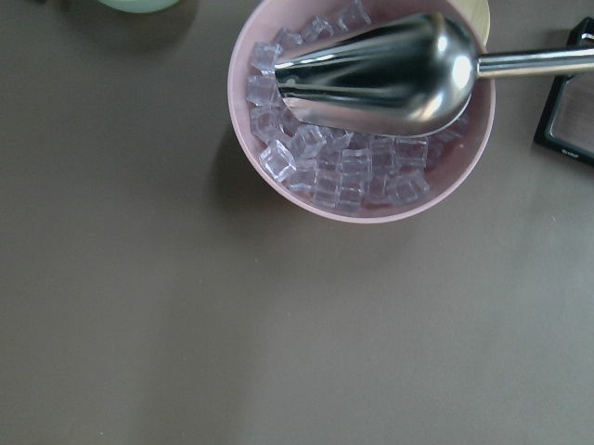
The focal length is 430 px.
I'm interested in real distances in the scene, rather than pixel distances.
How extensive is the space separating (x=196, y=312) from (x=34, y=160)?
20.7 centimetres

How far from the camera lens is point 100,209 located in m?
0.396

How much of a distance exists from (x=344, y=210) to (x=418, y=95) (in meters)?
0.100

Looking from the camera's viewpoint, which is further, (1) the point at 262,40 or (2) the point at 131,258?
(2) the point at 131,258

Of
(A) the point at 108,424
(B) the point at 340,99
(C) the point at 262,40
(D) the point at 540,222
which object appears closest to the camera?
(B) the point at 340,99

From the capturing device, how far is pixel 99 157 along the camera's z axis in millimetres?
401

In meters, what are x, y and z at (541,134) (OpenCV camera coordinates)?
(0.233, -0.083, 0.410)

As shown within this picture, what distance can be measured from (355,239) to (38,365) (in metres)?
0.305

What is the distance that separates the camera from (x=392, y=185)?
0.347m

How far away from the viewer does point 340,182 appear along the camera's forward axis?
356 mm

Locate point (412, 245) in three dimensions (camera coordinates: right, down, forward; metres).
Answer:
(0.107, 0.023, 0.401)

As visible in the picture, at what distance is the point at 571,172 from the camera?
41.4 centimetres

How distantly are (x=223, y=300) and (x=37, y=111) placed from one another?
0.250m

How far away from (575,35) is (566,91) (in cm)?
6.0

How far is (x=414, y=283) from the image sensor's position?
0.398m

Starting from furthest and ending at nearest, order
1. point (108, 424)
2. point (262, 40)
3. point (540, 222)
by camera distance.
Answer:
point (540, 222), point (108, 424), point (262, 40)

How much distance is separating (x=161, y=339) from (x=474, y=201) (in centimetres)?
31.7

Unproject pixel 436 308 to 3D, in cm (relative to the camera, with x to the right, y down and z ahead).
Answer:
(12.8, 8.1, 39.6)

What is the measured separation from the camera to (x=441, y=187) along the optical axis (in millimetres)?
322

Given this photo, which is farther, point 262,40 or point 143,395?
point 143,395

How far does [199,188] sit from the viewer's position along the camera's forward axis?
1.313 ft

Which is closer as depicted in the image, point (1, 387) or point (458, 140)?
point (458, 140)

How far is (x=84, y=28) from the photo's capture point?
1.353ft
